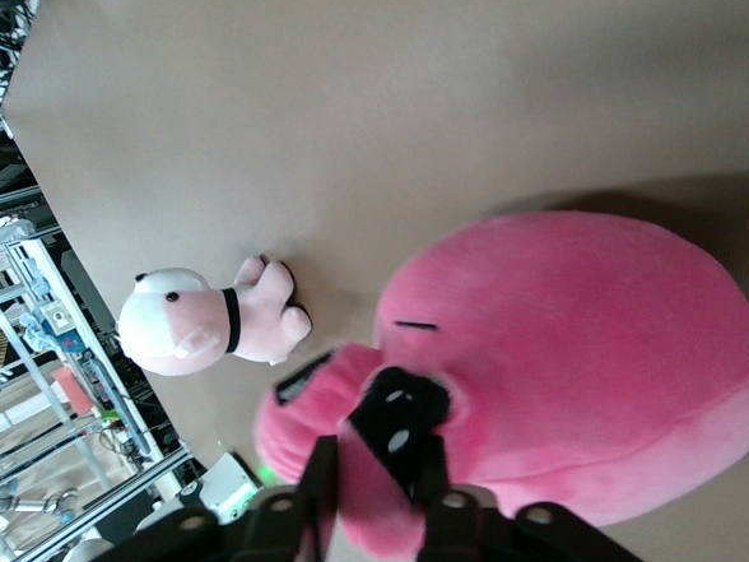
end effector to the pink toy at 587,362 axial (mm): 13
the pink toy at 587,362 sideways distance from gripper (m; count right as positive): 0.074
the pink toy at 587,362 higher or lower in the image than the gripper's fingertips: higher
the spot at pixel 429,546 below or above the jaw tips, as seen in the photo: below
